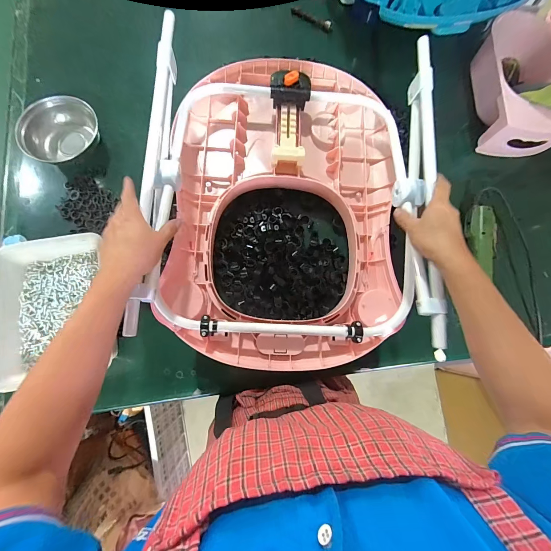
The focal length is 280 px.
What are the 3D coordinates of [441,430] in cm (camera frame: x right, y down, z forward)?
(80.7, 74.9, 136.9)

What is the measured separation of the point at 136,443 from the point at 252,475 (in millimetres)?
1071

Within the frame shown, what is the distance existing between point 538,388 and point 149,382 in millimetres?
546

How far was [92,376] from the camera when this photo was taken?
301 millimetres

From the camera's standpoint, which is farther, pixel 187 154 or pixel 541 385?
pixel 187 154

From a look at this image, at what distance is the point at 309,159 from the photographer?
58.8 cm

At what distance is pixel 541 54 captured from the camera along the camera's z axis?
656 mm

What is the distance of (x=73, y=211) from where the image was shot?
21.87 inches

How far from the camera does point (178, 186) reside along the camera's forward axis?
465mm

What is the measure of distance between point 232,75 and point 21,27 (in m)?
0.586

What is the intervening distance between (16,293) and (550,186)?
110.4 cm

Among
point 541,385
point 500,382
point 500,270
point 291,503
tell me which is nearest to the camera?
point 291,503

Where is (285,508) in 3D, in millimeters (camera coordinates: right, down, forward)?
(7, 148, 179)

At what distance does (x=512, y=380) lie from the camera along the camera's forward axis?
324mm

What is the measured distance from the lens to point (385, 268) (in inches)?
20.12

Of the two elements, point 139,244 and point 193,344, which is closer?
point 139,244

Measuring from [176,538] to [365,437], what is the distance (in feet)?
0.467

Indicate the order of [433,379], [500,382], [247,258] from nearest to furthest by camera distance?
[500,382], [247,258], [433,379]

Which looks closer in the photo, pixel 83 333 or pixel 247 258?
pixel 83 333

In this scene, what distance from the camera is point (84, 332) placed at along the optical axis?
0.999 ft

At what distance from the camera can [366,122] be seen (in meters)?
0.605

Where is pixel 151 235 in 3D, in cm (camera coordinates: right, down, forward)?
(-17.0, -5.5, 38.5)

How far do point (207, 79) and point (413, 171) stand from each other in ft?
1.469
